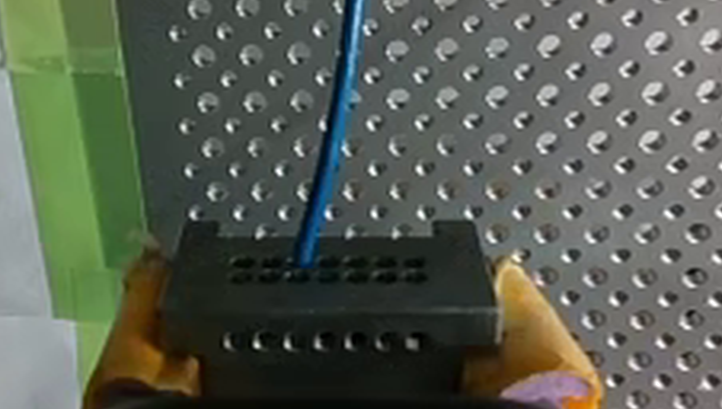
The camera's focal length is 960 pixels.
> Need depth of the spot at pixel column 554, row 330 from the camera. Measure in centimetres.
12.3 cm
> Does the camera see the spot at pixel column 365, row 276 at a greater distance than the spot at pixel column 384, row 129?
Nope
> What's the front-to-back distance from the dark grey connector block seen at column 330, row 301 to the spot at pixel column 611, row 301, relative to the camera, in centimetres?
30.2 cm
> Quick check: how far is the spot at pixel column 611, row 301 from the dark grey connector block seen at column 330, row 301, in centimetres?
32.4 cm
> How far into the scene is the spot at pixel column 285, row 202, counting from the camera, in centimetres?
41.4 cm
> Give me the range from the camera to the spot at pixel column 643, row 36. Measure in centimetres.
37.7 cm
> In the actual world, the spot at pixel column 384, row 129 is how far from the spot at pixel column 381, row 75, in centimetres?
2.3 cm
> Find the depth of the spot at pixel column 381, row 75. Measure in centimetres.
39.0 cm
